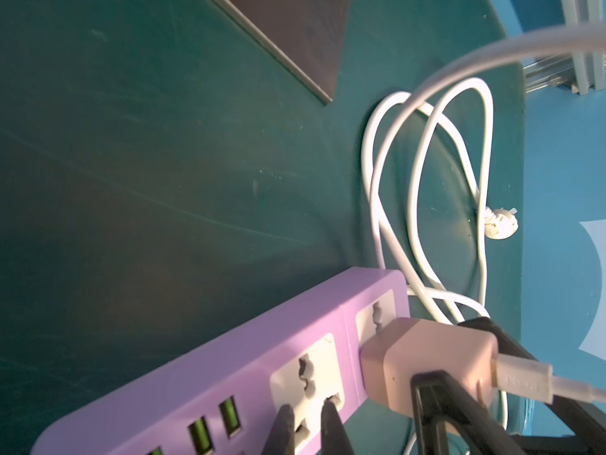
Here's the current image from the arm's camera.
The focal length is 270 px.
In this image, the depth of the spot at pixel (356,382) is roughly 5 in.
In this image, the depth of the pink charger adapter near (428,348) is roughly 4 in.
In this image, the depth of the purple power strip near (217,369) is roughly 3 in.
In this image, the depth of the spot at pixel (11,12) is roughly 3 in.
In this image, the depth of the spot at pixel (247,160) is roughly 5 in.
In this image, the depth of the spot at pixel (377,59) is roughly 7 in.
